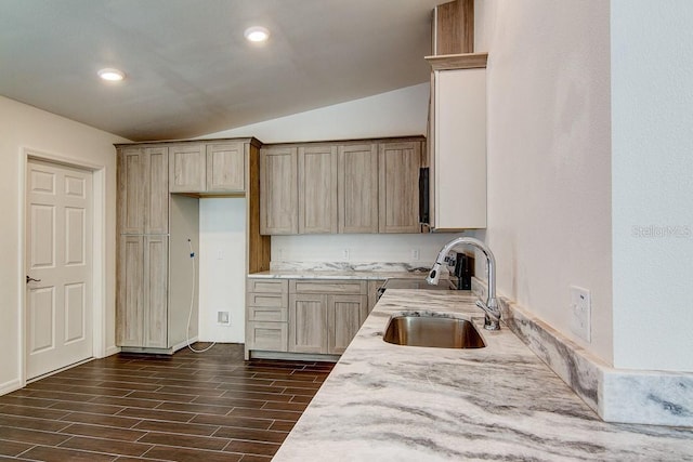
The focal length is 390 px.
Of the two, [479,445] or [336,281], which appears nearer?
[479,445]

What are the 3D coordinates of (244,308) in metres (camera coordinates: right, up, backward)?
(-1.20, -0.92, -4.54)

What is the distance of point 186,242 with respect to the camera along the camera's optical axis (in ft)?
14.7

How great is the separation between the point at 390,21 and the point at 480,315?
88.3 inches

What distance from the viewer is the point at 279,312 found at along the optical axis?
13.2 feet

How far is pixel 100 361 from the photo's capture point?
3.98m

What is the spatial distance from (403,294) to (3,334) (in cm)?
325

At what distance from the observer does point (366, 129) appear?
4.45 m

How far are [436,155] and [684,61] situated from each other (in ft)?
4.69

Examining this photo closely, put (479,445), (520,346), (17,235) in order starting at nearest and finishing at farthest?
(479,445) → (520,346) → (17,235)

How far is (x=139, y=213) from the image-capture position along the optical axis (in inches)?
167

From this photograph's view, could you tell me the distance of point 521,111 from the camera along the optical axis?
1.43 metres

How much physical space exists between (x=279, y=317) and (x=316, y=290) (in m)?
0.49

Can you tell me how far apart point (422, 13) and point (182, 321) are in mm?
3936

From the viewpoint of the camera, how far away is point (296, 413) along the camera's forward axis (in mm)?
2773

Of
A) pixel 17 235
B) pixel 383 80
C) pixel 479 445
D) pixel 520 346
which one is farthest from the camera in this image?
pixel 383 80

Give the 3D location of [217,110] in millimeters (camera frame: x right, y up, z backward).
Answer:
(-1344, 1248, -4008)

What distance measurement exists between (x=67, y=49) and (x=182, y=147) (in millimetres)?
1656

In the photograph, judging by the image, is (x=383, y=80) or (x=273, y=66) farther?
(x=383, y=80)

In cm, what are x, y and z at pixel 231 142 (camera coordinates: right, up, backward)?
(-122, 94, -408)

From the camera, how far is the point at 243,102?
3.90 metres

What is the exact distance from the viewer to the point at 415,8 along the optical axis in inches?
106
